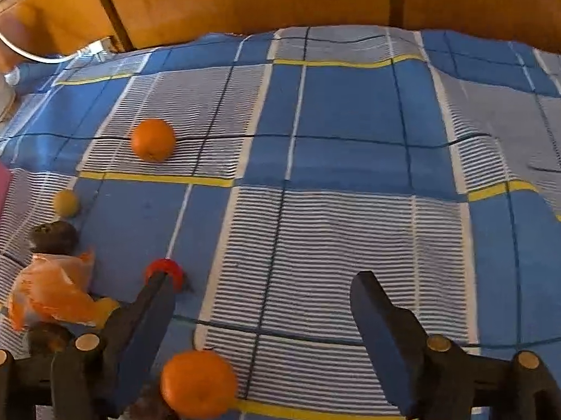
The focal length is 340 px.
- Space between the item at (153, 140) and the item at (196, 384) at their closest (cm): 16.9 centimetres
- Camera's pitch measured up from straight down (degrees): 31°
